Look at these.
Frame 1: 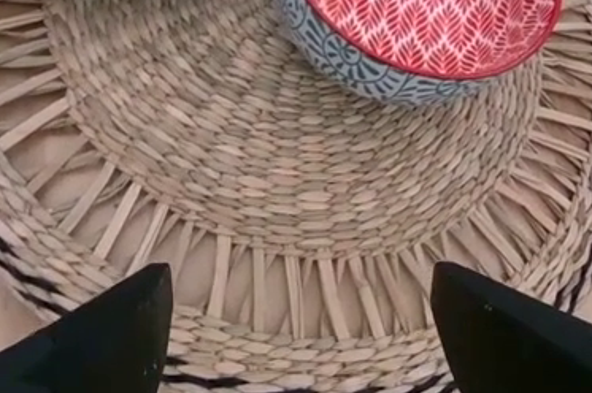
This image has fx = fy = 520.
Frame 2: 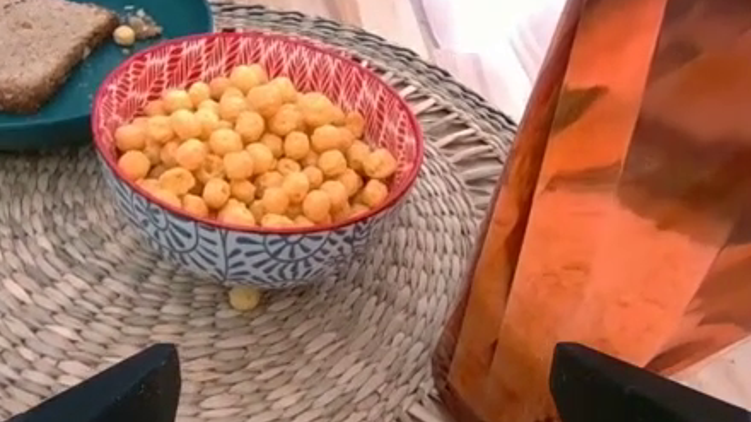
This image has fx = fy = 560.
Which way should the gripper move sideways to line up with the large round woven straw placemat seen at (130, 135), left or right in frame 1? left
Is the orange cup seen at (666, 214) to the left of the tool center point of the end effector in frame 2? No
